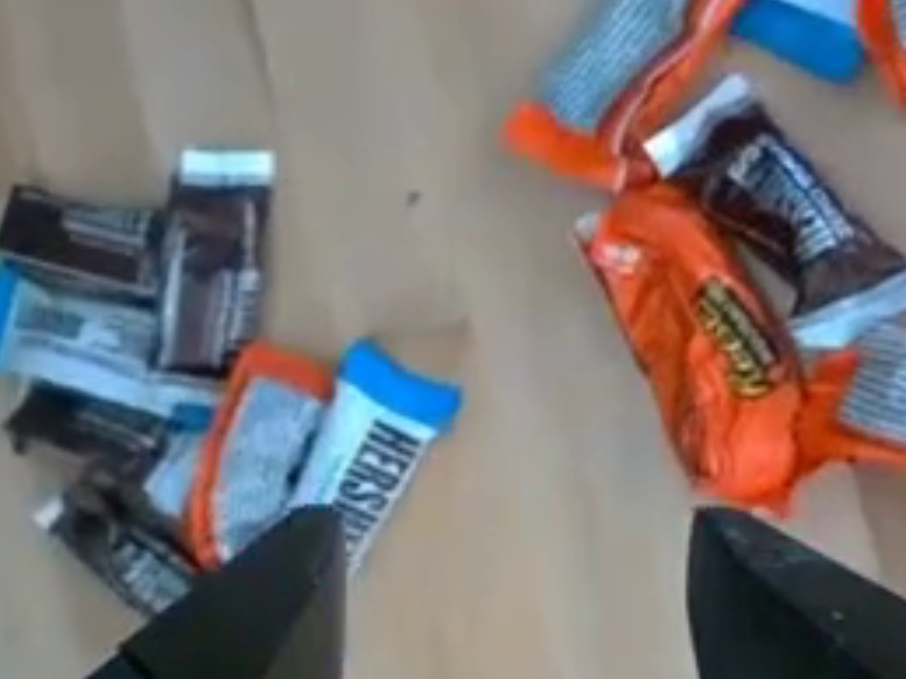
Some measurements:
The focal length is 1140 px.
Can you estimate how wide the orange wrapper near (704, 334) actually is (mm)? 33 mm
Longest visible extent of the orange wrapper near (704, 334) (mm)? 85 mm
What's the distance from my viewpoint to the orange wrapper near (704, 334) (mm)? 272 mm
